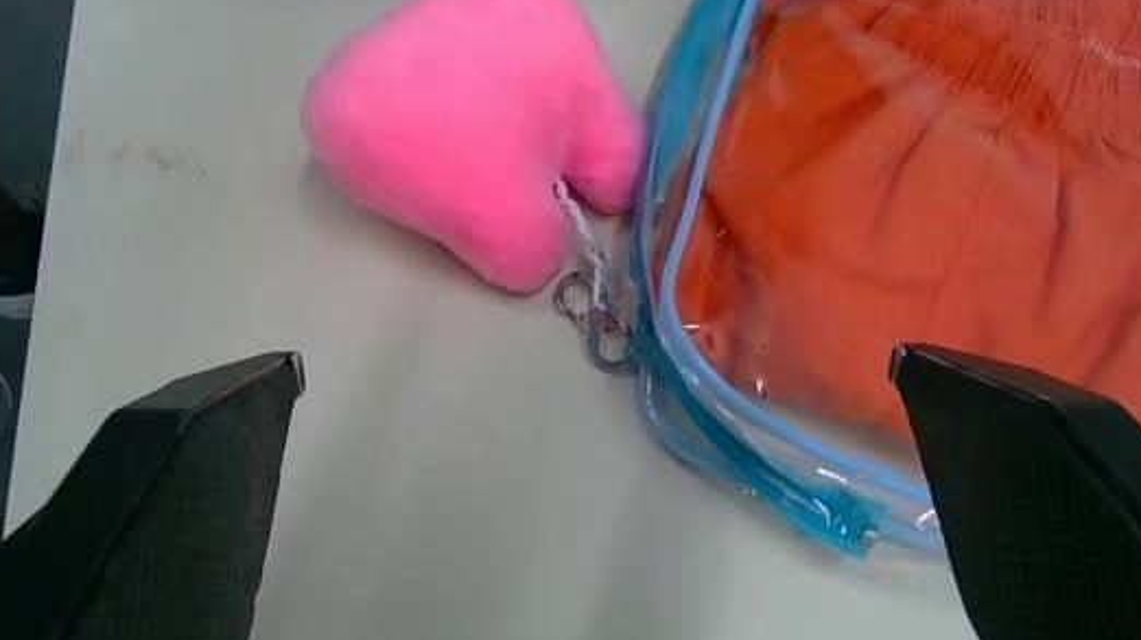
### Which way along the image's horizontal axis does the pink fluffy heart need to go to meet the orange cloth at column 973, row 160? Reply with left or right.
Right.

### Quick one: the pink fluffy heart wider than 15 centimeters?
No.

